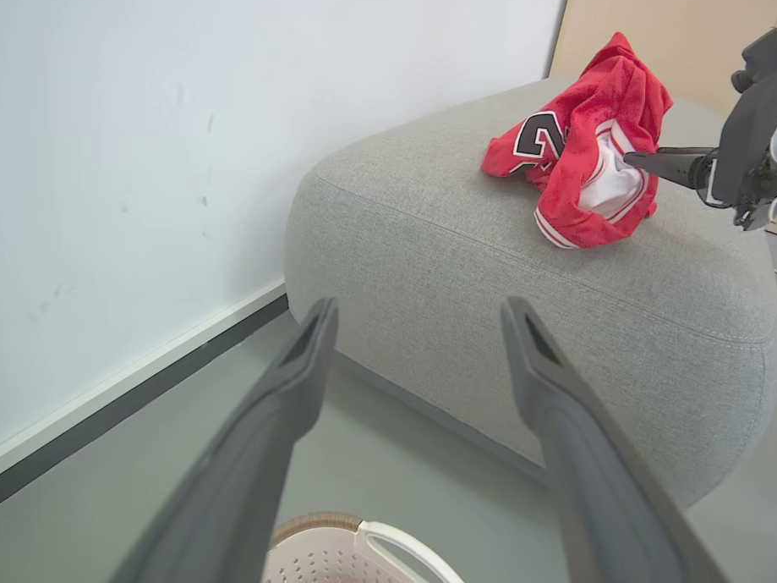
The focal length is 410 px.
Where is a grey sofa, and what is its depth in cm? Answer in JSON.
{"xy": [636, 312], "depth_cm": 34.5}
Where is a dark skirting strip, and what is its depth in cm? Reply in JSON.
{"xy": [45, 448], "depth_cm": 44.2}
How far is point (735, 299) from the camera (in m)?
0.344
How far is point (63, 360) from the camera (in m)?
0.430
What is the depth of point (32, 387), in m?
0.410
